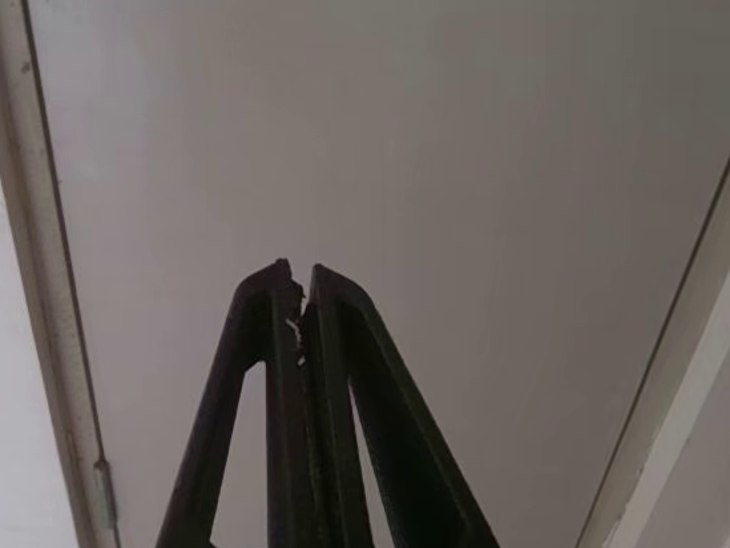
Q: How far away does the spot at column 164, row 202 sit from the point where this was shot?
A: approx. 678 millimeters
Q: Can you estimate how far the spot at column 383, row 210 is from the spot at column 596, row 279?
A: approx. 183 millimeters
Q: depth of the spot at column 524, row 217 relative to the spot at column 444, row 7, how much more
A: approx. 97 millimeters
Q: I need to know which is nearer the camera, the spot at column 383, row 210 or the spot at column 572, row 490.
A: the spot at column 383, row 210
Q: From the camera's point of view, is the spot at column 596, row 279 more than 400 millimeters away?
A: yes
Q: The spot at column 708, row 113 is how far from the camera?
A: approx. 652 millimeters
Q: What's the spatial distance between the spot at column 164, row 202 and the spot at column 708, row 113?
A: approx. 396 millimeters
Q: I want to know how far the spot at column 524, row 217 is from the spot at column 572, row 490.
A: approx. 330 millimeters
